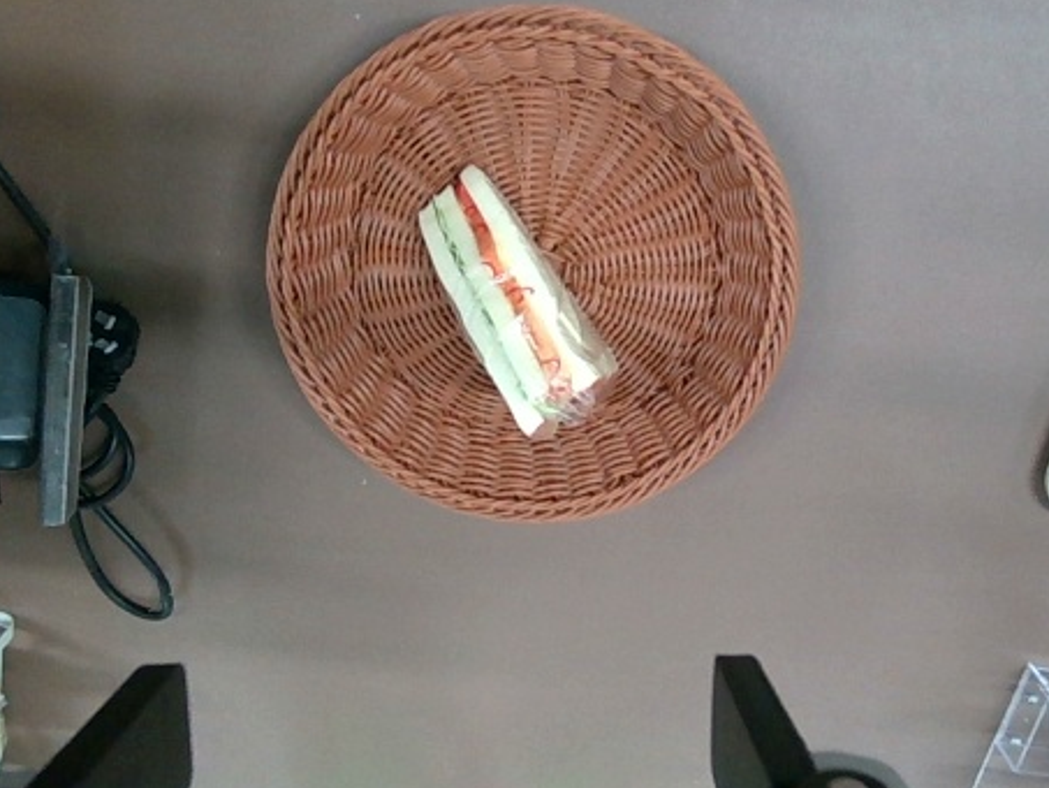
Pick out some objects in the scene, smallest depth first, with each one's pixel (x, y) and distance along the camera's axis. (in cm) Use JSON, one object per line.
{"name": "wrapped sandwich", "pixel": [531, 337], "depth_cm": 45.0}
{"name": "brown wicker basket", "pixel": [654, 193], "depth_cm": 52.3}

